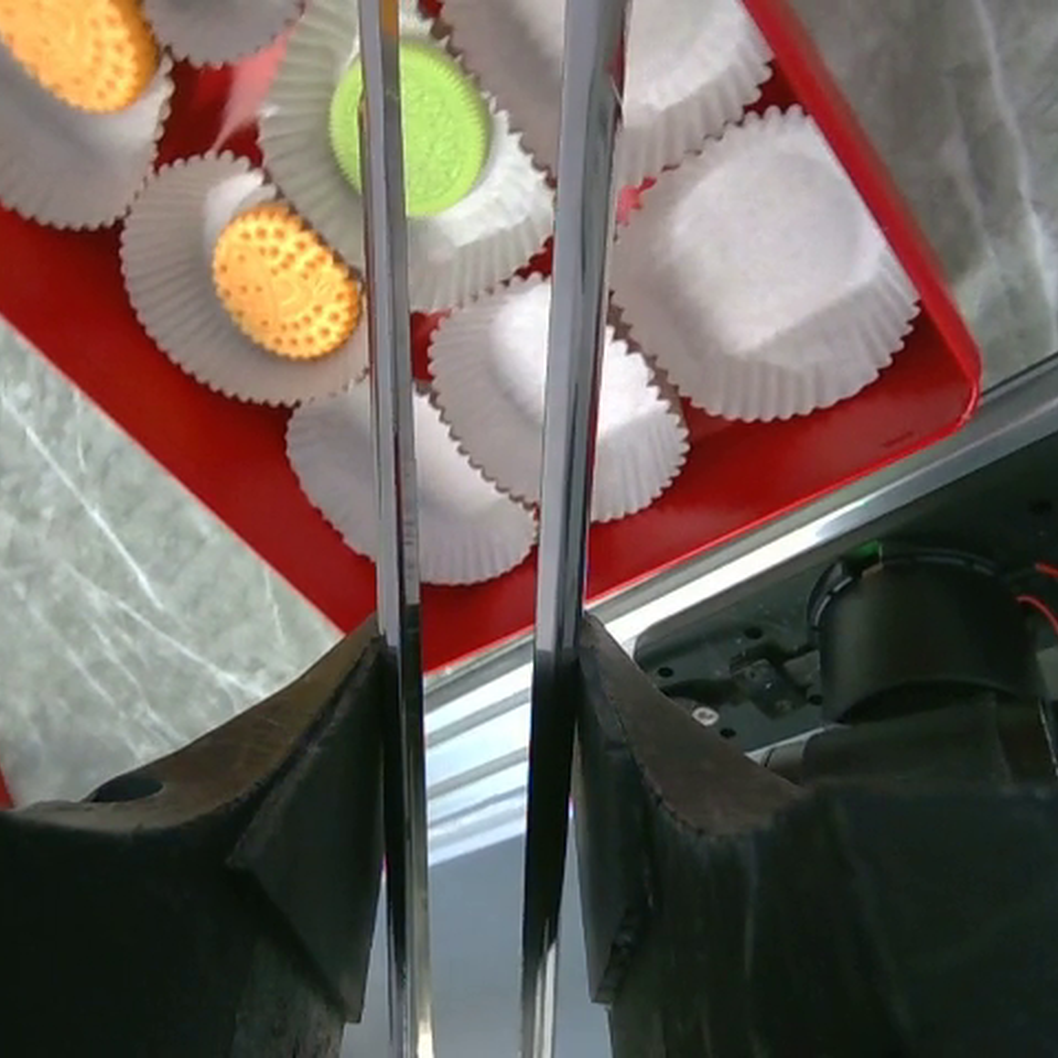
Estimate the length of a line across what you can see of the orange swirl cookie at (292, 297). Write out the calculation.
Actual size ≈ 4.8 cm
Opposite edges: (225, 229), (340, 345)
Size in pixels = √((340 − 225)² + (345 − 229)²) = 163 px
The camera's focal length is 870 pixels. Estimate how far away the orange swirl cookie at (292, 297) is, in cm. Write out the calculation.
Distance from the camera = focal length × actual size ÷ size in pixels = 870 × 4.8 ÷ 163 = 25.6 cm
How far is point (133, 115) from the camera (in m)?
0.259
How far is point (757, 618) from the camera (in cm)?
31.2
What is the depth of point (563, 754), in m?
0.125
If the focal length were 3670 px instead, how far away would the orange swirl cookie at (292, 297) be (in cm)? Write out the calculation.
Distance from the camera = focal length × actual size ÷ size in pixels = 3670 × 4.8 ÷ 163 = 108.1 cm
